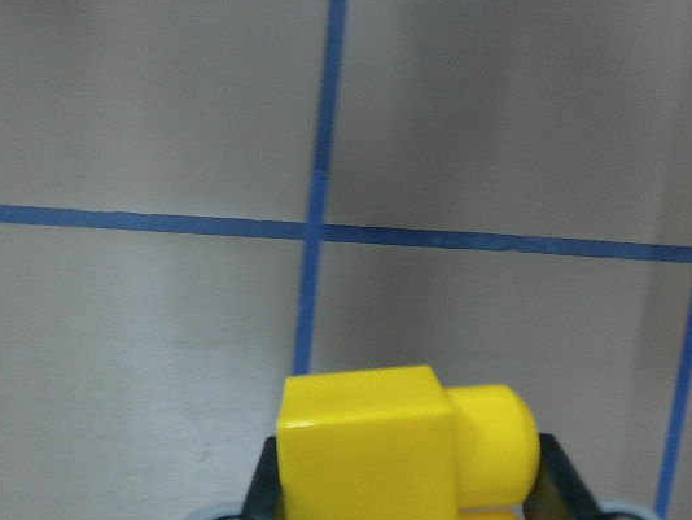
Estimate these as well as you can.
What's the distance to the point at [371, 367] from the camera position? 36.9 centimeters
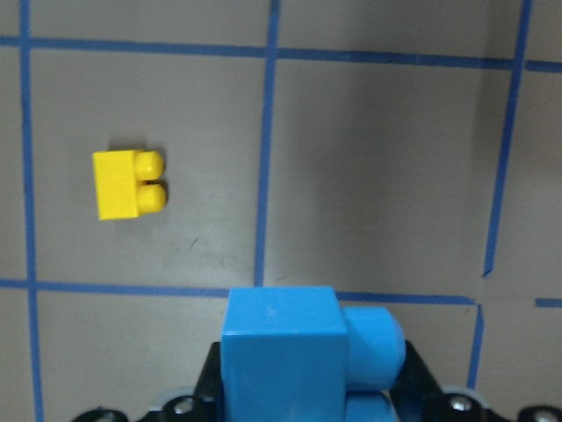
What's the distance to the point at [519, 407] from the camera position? 45.4 centimeters
